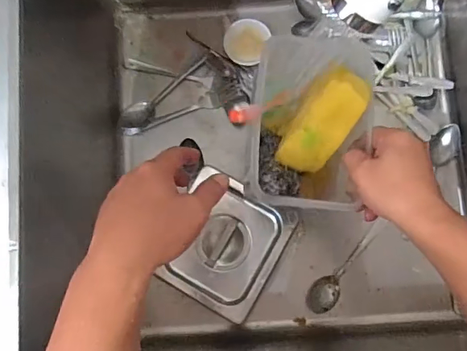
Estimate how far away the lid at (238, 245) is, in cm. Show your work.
Opposite edges: (247, 186), (182, 292)
Physical size parallel to the image plane: about 17.7 cm
Size in pixels = sqrt((247 - 182)^2 + (292 - 186)^2) = 124 px
Focal length: about 450 px
Distance = focal length * physical size / size in pixels = 450 * 17.7 / 124 = 64.2 cm
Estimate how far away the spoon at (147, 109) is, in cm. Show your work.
Opposite edges: (120, 122), (205, 63)
Physical size parallel to the image plane: about 15.5 cm
Size in pixels = sqrt((205 - 120)^2 + (122 - 63)^2) = 103 px
Distance = focal length * physical size / size in pixels = 450 * 15.5 / 103 = 67.7 cm
